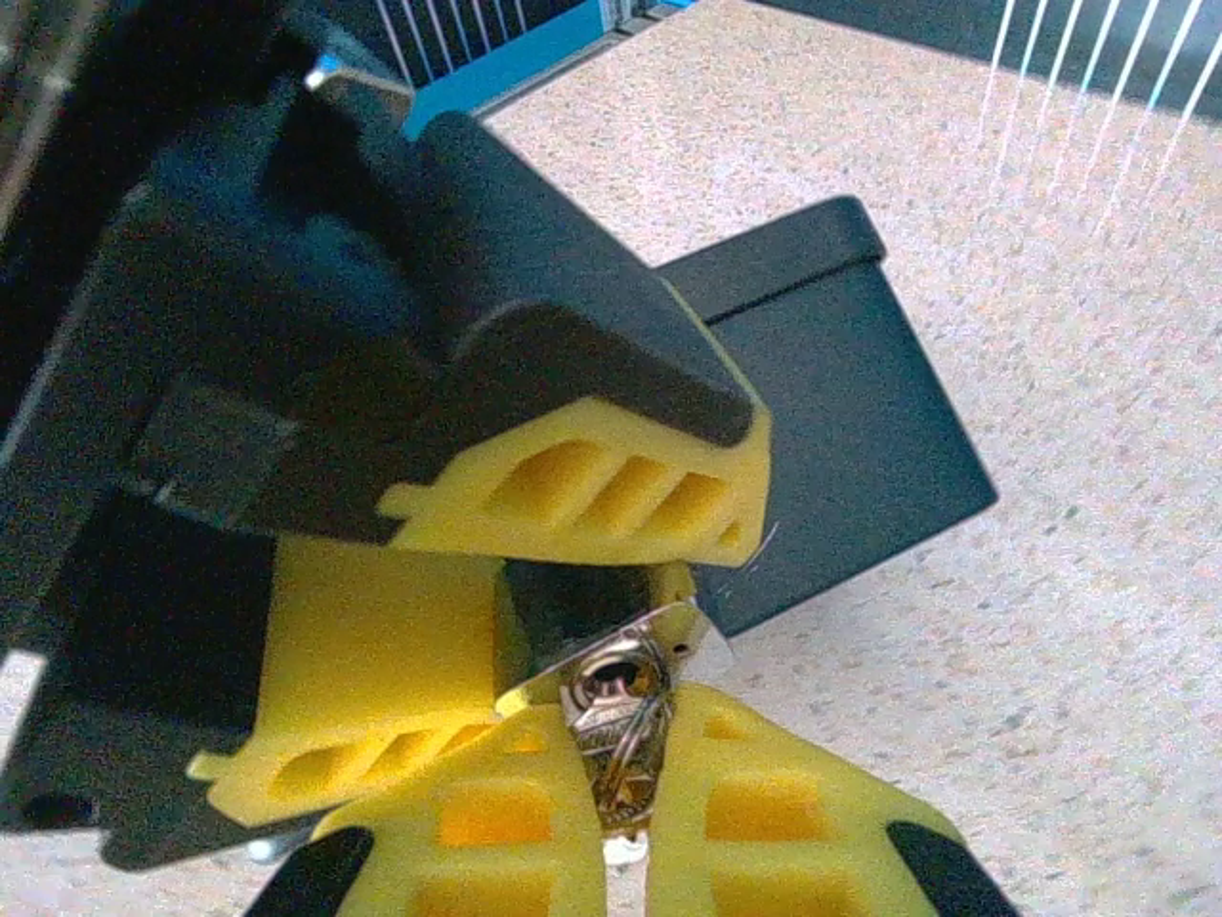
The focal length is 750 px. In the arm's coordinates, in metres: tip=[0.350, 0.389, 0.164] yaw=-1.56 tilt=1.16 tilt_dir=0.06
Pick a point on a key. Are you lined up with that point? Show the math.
Key: pixel (613, 740)
Spot straight below the gripper: below the picture
Gap right in the picture ~ 0.000 m
Gap up in the picture ~ -0.004 m
Picture right, in the arm's axes = (cos(yaw), sin(yaw)) = (cos(-1.56), sin(-1.56)) = (0.011, -1.000)
Picture up, in the arm's axes = (-sin(yaw), cos(yaw)) = (1.000, 0.011)
Move = gap right * picture right + gap up * picture up = 0.000 * (0.011, -1.000) + (-0.004) * (1.000, 0.011) = (-0.004, 0.000) m
Target = tip + move = (0.350, 0.389) + (-0.004, 0.000) = (0.346, 0.389) m
Distance to move = sqrt((-0.004)**2 + 0.000**2) = 0.004 m
Lined up (within 0.02 m)? 0.004 < 0.02, so yes
